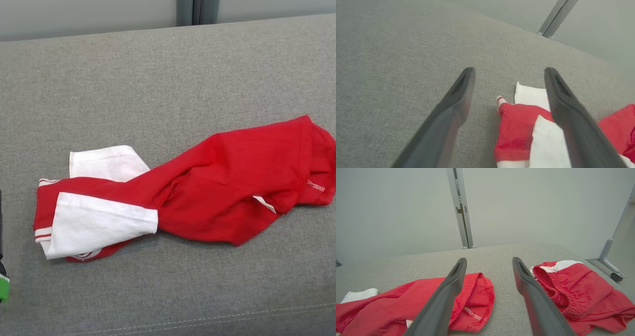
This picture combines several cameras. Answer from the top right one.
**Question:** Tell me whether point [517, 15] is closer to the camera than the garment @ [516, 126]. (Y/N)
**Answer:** N

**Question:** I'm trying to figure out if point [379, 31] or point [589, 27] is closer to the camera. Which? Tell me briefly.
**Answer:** Should be point [379, 31].

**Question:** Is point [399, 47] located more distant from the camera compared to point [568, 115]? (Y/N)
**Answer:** Y

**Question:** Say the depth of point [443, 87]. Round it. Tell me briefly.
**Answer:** The depth is 24 cm.

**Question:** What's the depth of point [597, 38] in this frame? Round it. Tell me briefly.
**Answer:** Roughly 77 cm.

